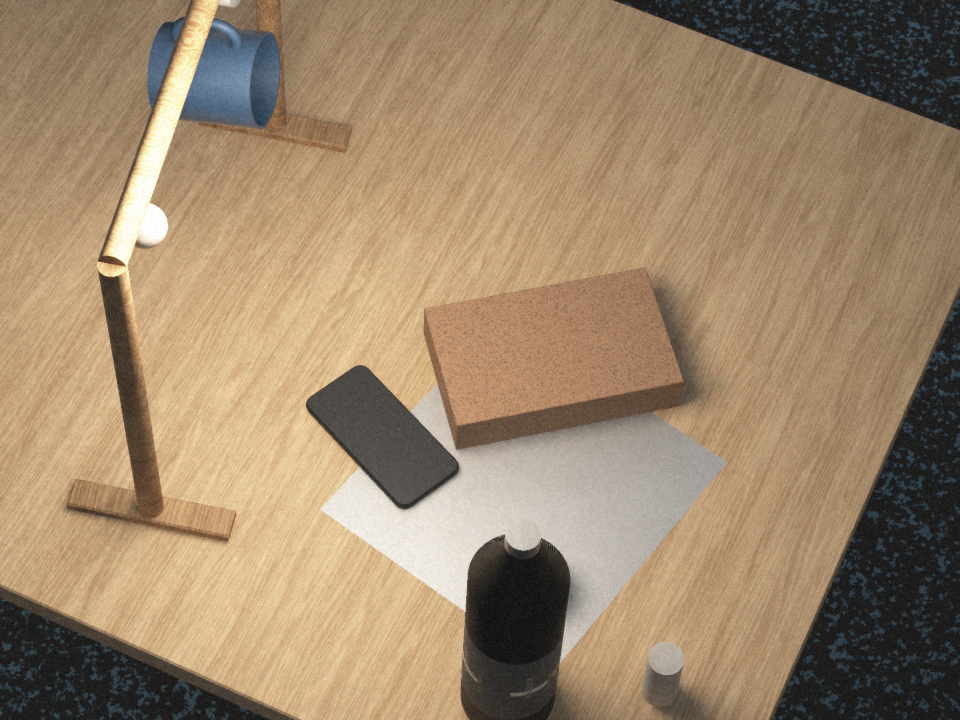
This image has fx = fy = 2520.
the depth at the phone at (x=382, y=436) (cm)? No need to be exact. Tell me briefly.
Looks like 248cm.
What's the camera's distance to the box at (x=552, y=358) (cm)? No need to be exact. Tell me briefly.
Maybe 249cm.
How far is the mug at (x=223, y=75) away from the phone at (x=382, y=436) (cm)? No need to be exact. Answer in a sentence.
I'd say 41cm.
